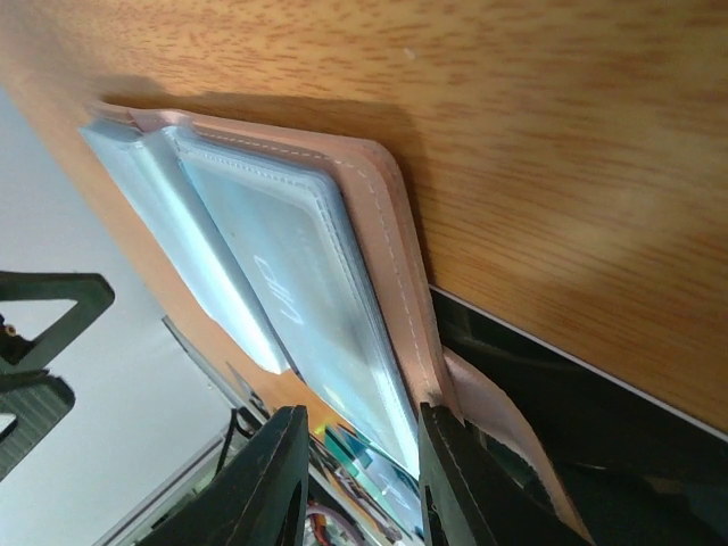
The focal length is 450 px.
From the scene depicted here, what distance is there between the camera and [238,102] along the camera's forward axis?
87mm

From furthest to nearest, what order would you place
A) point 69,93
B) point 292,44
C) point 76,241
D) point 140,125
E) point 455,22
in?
point 76,241, point 69,93, point 140,125, point 292,44, point 455,22

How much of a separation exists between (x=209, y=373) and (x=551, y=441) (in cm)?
60.6

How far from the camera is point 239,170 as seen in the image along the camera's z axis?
0.08m

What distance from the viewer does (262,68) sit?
7.3cm

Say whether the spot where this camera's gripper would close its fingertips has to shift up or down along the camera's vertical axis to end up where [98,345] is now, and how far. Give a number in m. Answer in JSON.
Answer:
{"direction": "down", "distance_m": 0.072}

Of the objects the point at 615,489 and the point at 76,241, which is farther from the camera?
the point at 76,241

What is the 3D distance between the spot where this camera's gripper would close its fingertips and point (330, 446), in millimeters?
177

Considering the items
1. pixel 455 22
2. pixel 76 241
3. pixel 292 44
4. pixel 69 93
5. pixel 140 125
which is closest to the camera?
pixel 455 22

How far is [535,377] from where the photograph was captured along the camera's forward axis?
0.230 feet

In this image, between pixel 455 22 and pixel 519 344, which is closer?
pixel 455 22

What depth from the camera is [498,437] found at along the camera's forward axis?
0.273 ft

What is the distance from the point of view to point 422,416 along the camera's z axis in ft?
0.29

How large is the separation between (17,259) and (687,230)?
2.099 feet

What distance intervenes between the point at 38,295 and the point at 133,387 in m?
0.57

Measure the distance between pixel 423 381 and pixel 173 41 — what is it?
0.09 metres

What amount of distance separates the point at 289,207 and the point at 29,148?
21.50 inches

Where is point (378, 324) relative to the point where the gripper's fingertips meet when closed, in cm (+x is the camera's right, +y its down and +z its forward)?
(0.3, -2.4, -1.5)

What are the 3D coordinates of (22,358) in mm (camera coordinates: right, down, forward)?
(-156, 41, 203)

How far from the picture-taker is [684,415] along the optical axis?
0.174 feet

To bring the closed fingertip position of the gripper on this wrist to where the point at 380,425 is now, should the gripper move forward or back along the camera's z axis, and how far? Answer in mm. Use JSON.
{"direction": "forward", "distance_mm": 20}

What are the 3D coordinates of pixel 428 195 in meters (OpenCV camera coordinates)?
(0.009, -0.010, 0.063)

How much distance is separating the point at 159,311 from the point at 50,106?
461mm

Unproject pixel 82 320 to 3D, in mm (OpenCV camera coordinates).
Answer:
(-127, 23, 203)

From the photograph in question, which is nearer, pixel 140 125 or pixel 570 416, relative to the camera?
pixel 570 416

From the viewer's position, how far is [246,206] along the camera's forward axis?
0.09m

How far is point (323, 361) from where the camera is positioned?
119 millimetres
